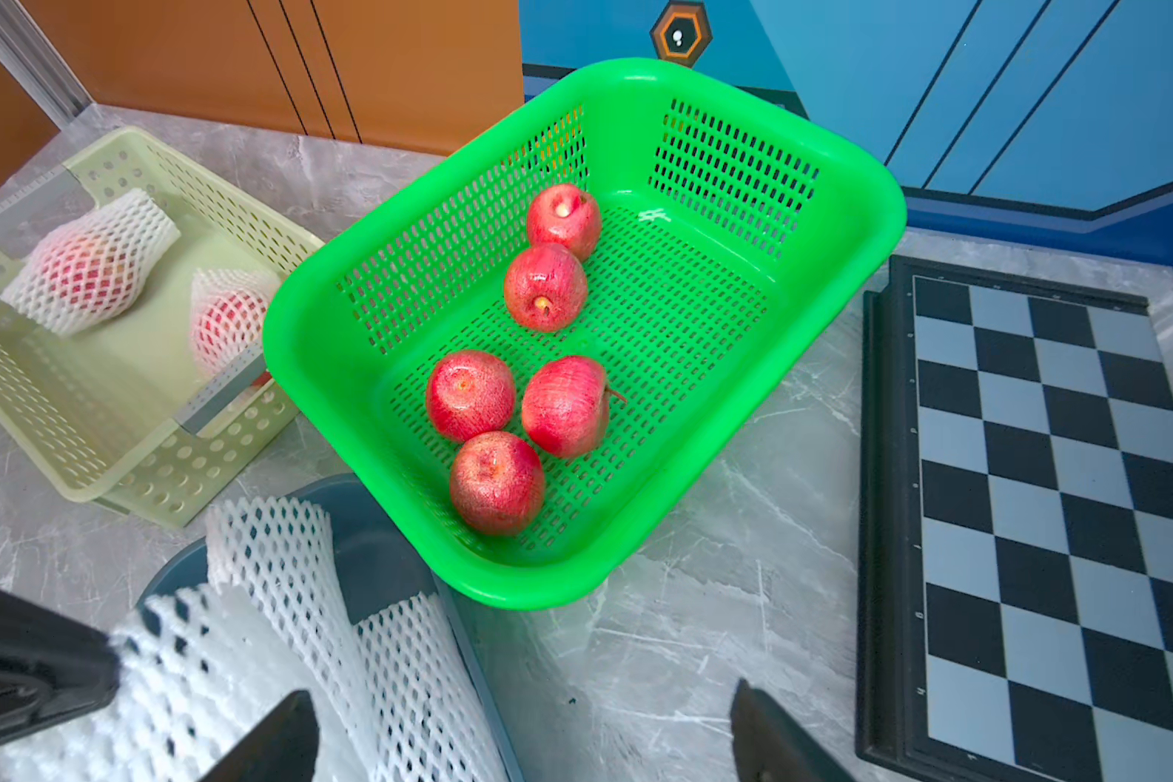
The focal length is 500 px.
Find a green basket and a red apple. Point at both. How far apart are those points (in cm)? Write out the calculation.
Green basket: at (755, 217), depth ≈ 40.0 cm
Red apple: at (563, 220), depth ≈ 38.6 cm
Offset in the image plane ≈ 15.6 cm
Depth offset = 40.0 - 38.6 = 1.4 cm
Straight-line distance = √(offset in the image plane² + depth offset²) = √(15.6² + 1.4²) = 15.7 cm
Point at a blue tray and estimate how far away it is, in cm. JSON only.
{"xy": [380, 565], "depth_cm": 33.2}
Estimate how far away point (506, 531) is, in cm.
30.7
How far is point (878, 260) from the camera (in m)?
0.295
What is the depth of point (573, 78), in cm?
39.9
